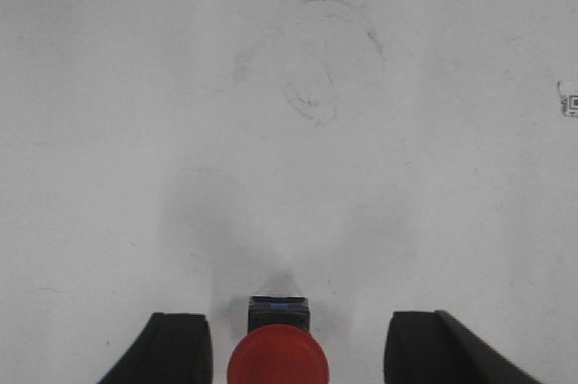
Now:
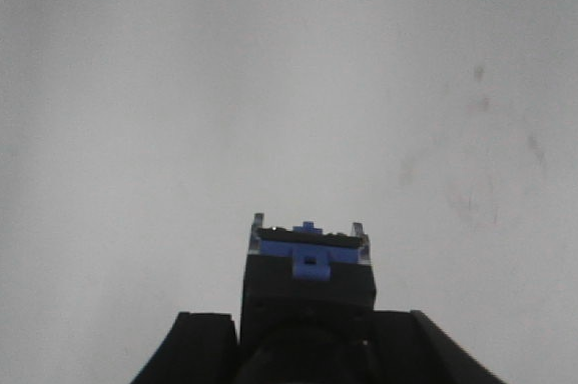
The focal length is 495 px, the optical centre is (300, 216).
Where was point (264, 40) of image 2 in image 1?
out of view
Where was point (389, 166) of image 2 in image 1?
[220, 59]
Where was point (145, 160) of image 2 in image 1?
out of view
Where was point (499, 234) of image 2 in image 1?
[339, 131]
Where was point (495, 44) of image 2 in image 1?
out of view
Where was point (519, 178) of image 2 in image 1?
[359, 70]
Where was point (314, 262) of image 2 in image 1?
moved
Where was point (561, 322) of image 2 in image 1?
[399, 218]
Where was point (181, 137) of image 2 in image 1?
out of view
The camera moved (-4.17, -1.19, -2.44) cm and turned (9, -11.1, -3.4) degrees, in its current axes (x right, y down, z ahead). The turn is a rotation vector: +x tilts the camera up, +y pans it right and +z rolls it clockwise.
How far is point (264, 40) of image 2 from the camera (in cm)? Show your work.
Match in image 1: out of view, so can't triangulate
Estimated depth: about 33.4 cm
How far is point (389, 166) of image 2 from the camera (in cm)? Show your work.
Match in image 1: (220, 59)
Lens distortion: small
Corrected for the turn = (220, 59) rotated by (-9, 11.1, 3.4) degrees = (325, 141)
Disparity in x = 325 - 389 = -64 px
Pixels from centre = 325 - 300 = 25 px
Depth = (focal length * move right - pixels from centre * move ahead) / disparity = (495 * (-4.17) - 25 * (-2.44)) / (-64) = (-2064.15 - (-61)) / (-64) = -2003.15 / (-64) = 31.3 cm
